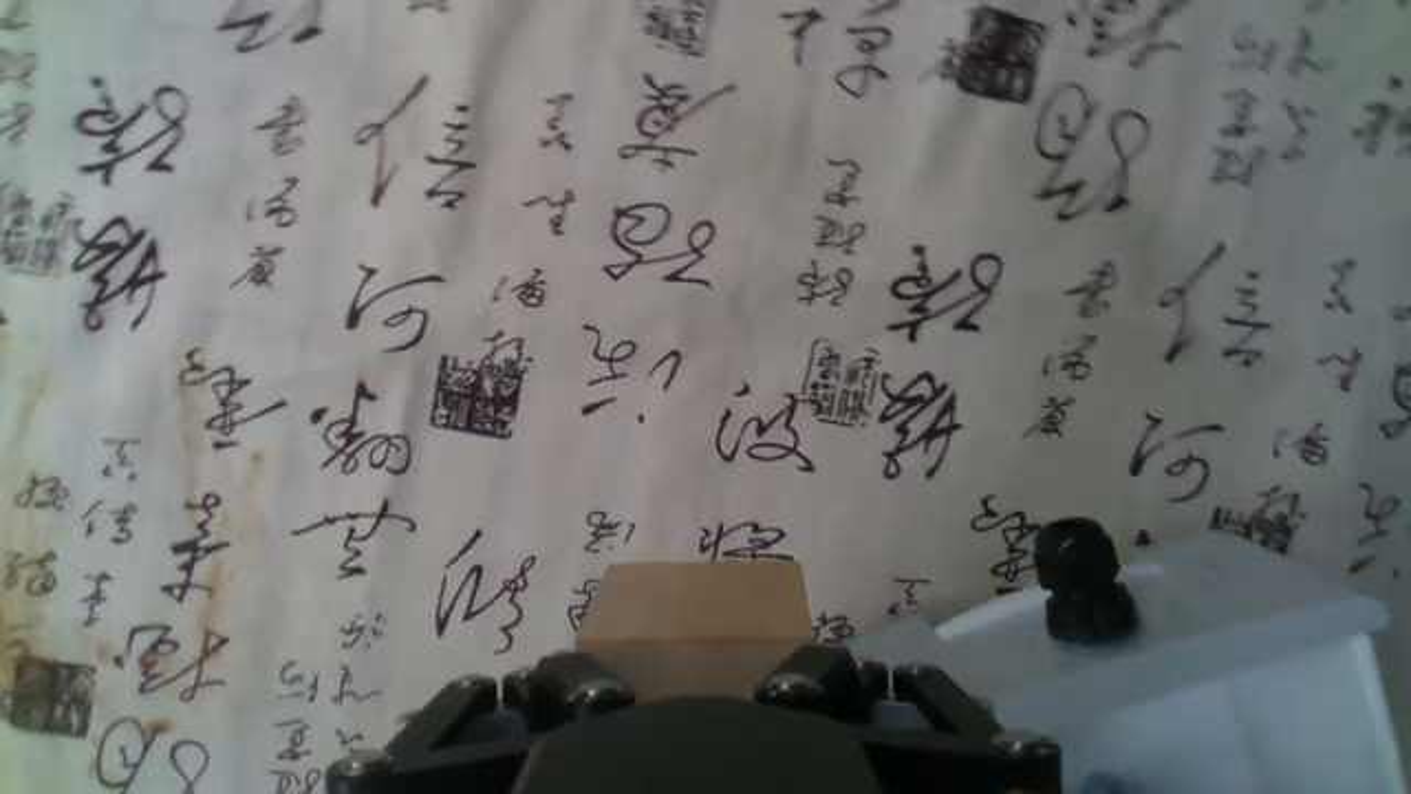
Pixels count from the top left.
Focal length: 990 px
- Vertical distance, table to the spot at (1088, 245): 0.0 centimetres
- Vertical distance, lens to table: 37.6 centimetres
